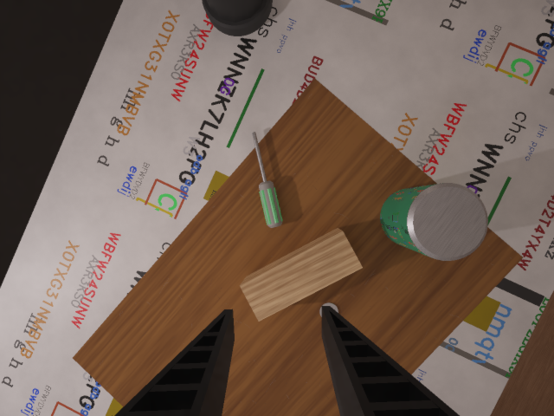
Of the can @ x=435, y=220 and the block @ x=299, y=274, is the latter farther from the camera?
Yep.
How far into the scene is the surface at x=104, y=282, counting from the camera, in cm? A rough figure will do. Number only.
43
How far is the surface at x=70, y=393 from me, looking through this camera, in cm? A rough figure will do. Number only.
44
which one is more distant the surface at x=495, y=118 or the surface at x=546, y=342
surface at x=546, y=342
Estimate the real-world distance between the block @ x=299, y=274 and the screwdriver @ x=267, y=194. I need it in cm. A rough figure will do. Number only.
11
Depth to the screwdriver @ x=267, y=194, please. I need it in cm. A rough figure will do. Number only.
40
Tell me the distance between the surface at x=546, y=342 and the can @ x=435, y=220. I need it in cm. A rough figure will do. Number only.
138
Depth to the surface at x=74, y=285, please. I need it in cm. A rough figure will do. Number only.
44
